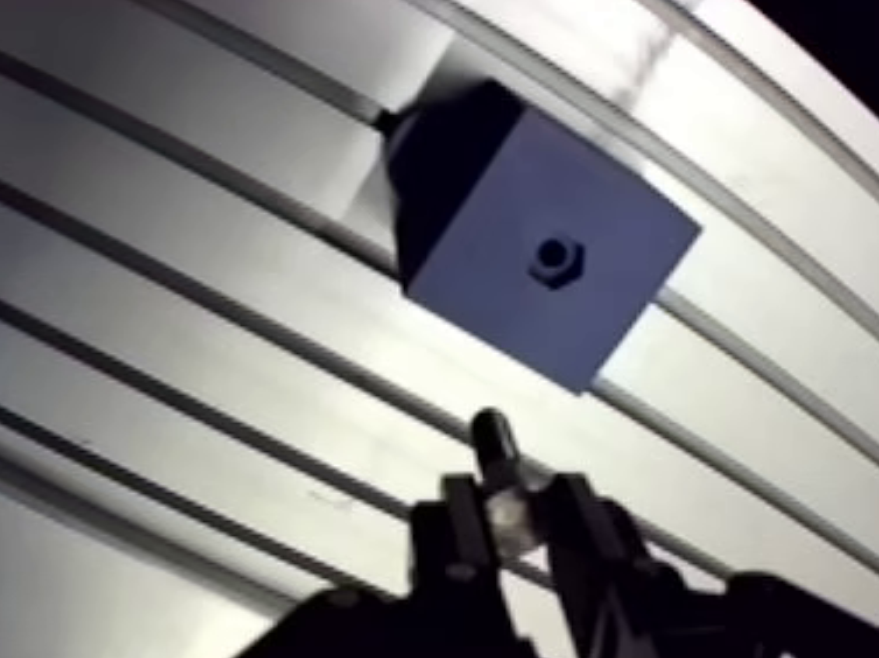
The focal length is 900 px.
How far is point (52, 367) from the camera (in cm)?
38.3
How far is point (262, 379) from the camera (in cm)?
38.6
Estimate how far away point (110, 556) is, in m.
0.417
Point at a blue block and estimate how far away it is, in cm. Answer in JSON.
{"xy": [539, 239], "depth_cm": 28.4}
